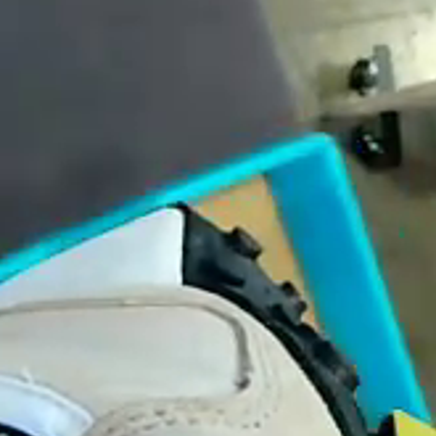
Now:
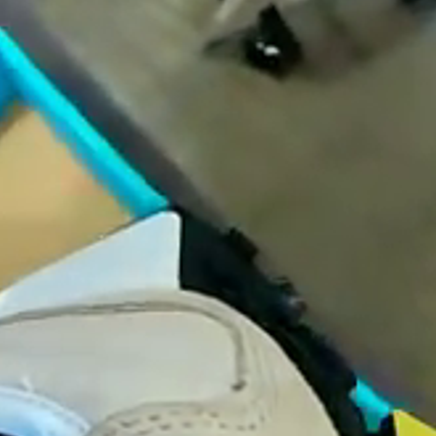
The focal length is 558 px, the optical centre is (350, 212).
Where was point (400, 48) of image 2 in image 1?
out of view
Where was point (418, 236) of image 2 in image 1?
[430, 355]
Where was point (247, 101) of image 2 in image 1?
hidden
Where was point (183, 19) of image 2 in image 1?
[310, 84]
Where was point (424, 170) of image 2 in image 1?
out of view
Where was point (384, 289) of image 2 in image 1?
hidden
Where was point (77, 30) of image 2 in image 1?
hidden
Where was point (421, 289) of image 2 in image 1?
hidden
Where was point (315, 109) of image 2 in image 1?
[391, 212]
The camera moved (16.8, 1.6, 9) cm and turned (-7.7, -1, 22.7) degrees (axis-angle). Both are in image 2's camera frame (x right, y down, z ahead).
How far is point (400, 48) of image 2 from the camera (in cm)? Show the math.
Match in image 1: out of view, so can't triangulate
Estimated depth ≈ 144.4 cm
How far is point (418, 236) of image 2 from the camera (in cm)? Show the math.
Match in image 1: (430, 355)
Lens distortion: too large to triangulate
Estimated depth ≈ 145.0 cm
